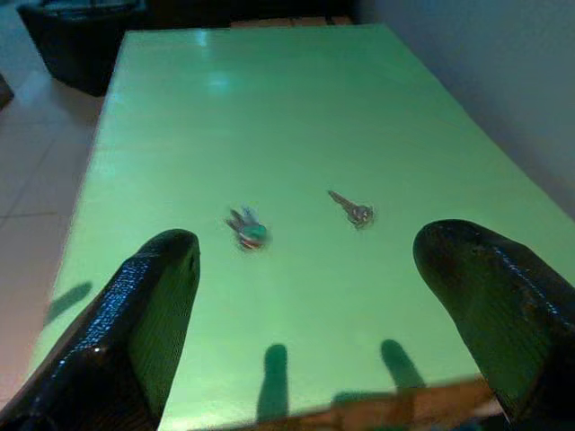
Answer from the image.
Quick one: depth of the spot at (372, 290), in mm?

276 millimeters from the camera.

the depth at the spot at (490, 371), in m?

Around 0.077 meters.

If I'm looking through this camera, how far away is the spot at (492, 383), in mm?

It's 77 millimeters away.

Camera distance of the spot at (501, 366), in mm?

Approximately 73 millimeters.

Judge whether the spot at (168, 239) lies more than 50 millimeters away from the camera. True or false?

true

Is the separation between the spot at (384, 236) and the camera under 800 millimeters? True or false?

true

